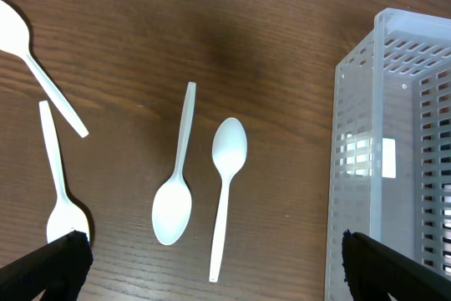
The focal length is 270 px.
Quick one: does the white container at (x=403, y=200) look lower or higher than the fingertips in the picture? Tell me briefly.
The white container at (x=403, y=200) is higher in the picture.

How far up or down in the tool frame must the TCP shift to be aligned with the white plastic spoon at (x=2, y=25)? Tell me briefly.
Move the gripper 2.6 inches up.

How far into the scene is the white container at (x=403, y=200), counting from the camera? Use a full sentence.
The white container has a depth from the camera of 12.1 inches.

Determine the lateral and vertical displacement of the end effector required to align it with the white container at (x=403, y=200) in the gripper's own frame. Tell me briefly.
You'd move 8.6 inches right and 4.5 inches down.

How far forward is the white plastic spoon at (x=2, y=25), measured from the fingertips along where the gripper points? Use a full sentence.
Along where the gripper points, the separation between its tips and the white plastic spoon at (x=2, y=25) is 9.1 inches.

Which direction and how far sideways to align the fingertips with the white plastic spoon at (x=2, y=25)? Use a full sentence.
Compared with the fingertips, the white plastic spoon at (x=2, y=25) sits off to the side by 8.5 inches left.

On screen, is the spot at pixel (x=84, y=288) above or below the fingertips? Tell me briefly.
In the photo, the spot at pixel (x=84, y=288) is below the fingertips.

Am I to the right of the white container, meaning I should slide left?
no

